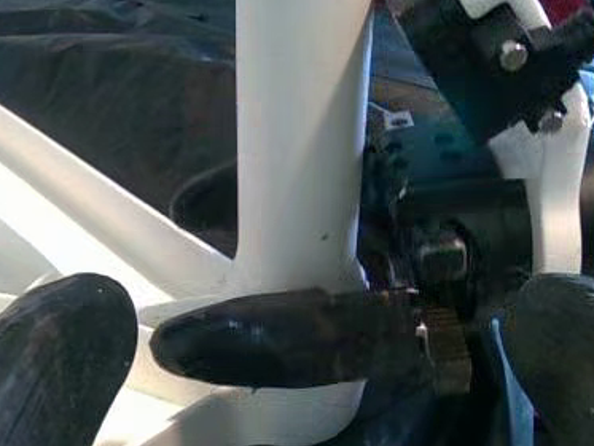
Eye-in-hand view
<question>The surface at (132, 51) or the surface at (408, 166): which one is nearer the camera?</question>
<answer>The surface at (408, 166)</answer>
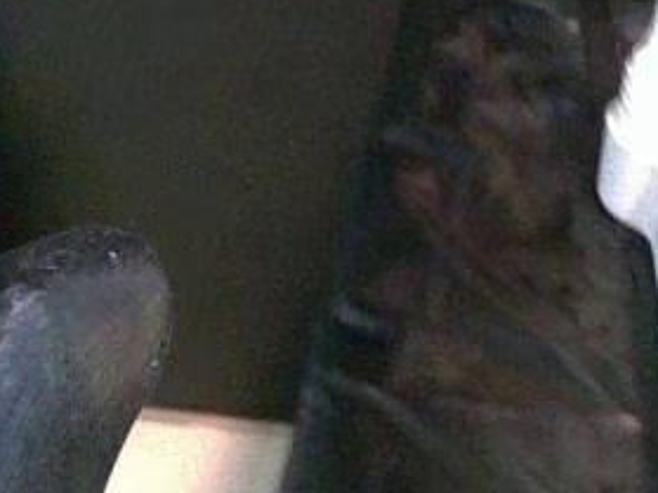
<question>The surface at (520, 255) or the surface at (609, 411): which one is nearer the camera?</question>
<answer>The surface at (609, 411)</answer>
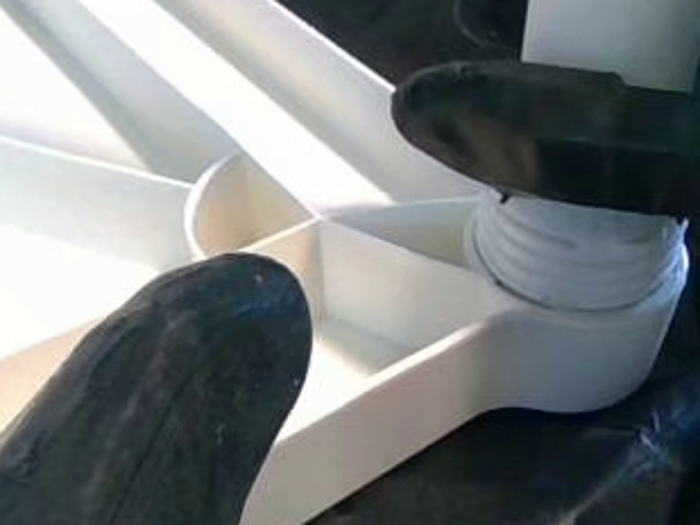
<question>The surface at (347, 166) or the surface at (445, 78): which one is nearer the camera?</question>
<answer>The surface at (445, 78)</answer>
